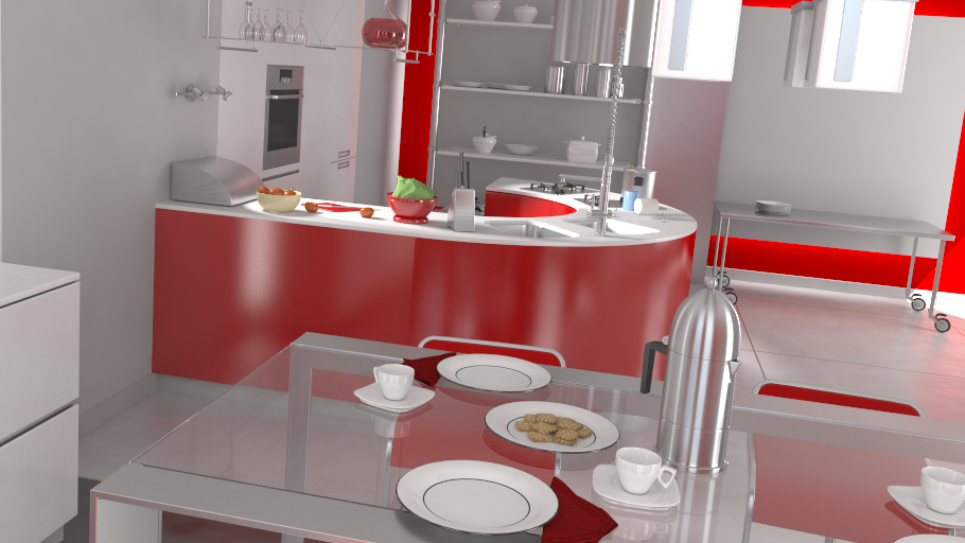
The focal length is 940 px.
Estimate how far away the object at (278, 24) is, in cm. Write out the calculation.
Edges: (278, 9), (277, 42)
Physical size ≈ 14.8 cm
Apparent size = √((278 − 277)² + (42 − 9)²) = 33 px
Depth = focal length × physical size ÷ apparent size = 940 × 14.8 ÷ 33 = 421.6 cm
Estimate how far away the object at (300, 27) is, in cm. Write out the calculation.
Edges: (302, 11), (299, 44)
Physical size ≈ 14.8 cm
Apparent size = √((302 − 299)² + (44 − 11)²) = 33 px
Depth = focal length × physical size ÷ apparent size = 940 × 14.8 ÷ 33 = 421.6 cm
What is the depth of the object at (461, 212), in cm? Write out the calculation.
Edges: (461, 187), (461, 231)
Physical size ≈ 19.2 cm
Apparent size = 231 − 187 = 44 px
Depth = focal length × physical size ÷ apparent size = 940 × 19.2 ÷ 44 = 410.2 cm
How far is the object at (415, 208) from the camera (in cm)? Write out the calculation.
Edges: (386, 198), (435, 202)
Physical size ≈ 22.0 cm
Apparent size = √((435 − 386)² + (202 − 198)²) = 49 px
Depth = focal length × physical size ÷ apparent size = 940 × 22.0 ÷ 49 = 422.0 cm
